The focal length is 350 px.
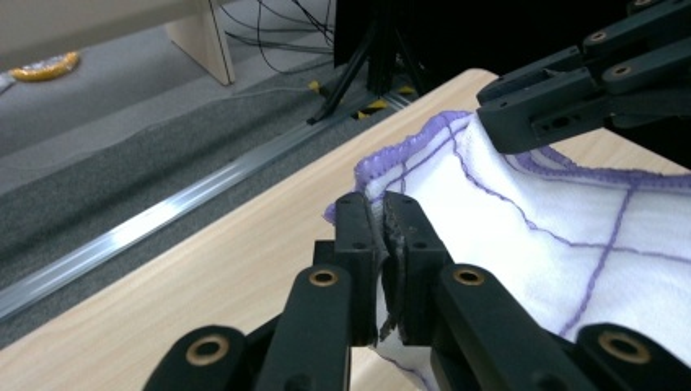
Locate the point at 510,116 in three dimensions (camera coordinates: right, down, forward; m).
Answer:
(0.064, -0.030, 0.134)

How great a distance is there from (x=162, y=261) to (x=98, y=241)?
886 mm

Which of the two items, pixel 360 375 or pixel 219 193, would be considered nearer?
pixel 360 375

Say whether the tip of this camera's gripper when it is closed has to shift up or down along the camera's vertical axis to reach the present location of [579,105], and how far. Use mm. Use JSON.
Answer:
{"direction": "up", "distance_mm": 38}

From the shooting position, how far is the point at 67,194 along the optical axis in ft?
3.69

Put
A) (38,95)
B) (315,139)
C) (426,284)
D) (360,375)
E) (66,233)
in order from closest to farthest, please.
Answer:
1. (426,284)
2. (360,375)
3. (66,233)
4. (315,139)
5. (38,95)

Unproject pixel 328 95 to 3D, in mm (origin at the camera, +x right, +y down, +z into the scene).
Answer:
(-64, -416, 1478)

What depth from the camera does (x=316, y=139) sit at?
1.32 m

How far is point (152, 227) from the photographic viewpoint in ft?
3.43

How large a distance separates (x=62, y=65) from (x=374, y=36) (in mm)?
1385

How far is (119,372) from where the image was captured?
0.840 feet

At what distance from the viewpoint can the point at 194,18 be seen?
1399 millimetres

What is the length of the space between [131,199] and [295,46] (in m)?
1.06

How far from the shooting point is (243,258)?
31.8cm

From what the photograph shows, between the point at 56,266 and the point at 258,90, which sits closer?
the point at 56,266

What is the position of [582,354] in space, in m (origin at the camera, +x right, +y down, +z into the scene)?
(0.036, 0.024, 0.053)

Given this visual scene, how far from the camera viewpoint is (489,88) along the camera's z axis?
0.491 ft

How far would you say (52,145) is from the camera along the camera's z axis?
1.26 m

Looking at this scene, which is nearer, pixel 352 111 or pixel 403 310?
pixel 403 310

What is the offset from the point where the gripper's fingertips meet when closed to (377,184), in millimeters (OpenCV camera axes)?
(2, -10, 18)

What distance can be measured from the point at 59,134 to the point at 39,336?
1364mm

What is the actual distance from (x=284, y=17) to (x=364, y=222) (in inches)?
79.33

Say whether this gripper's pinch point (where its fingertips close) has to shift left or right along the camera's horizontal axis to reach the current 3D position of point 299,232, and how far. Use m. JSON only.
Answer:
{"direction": "left", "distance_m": 0.053}

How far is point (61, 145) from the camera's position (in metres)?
1.27

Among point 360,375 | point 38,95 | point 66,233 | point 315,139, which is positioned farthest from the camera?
point 38,95

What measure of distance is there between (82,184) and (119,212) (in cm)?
19.6

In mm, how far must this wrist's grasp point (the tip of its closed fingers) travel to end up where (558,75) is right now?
89
